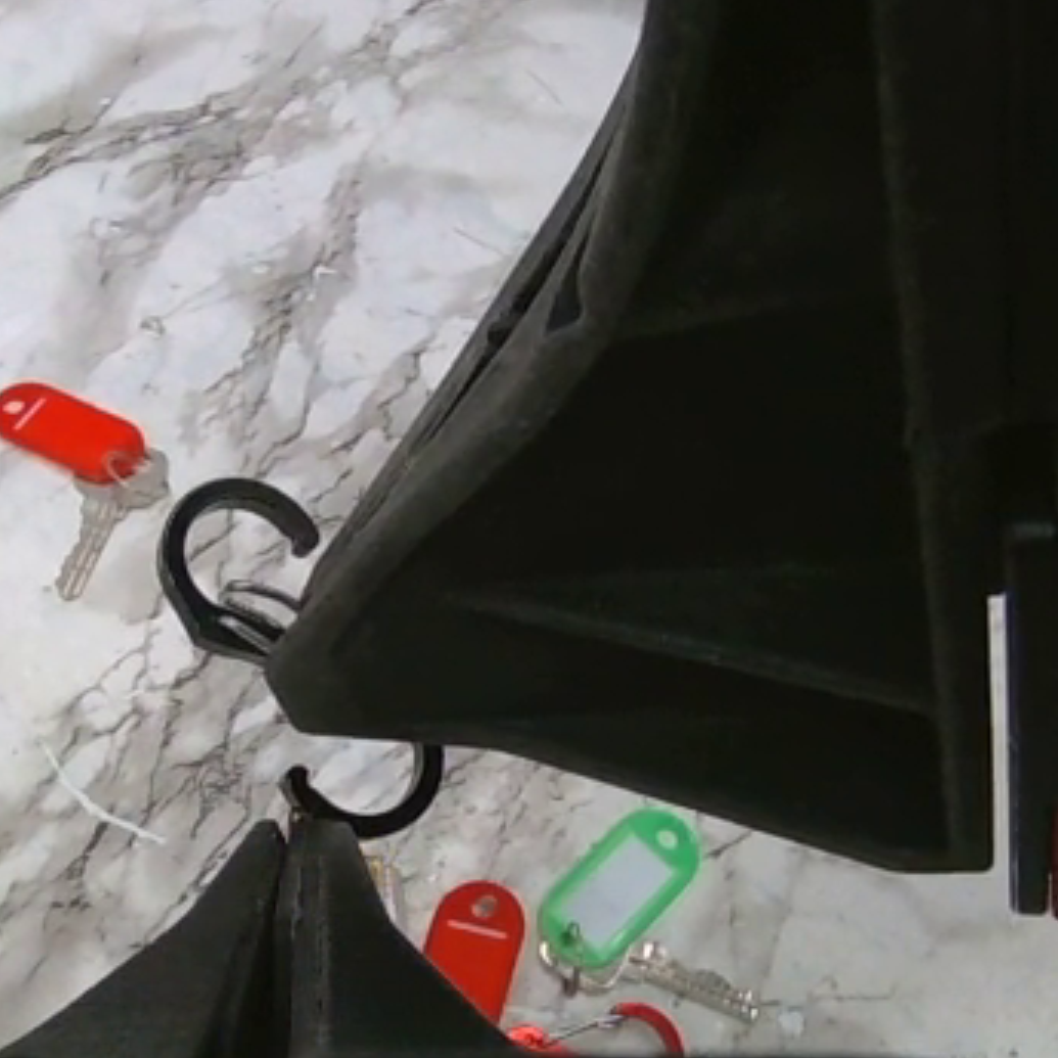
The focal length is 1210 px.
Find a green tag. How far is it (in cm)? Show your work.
Position in the image: (636, 869)
Opposite edges: (585, 855), (652, 922)
Span in pixels = sqrt((652 - 585)**2 + (922 - 855)**2) = 95 px
Physical span ~ 2.3 cm
Distance = focal length * physical span / span in pixels = 1210 * 2.3 / 95 = 29.3 cm
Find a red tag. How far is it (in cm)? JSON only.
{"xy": [38, 415], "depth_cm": 34.7}
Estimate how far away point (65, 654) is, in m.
0.316
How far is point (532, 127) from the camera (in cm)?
41.7
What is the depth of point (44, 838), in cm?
29.4
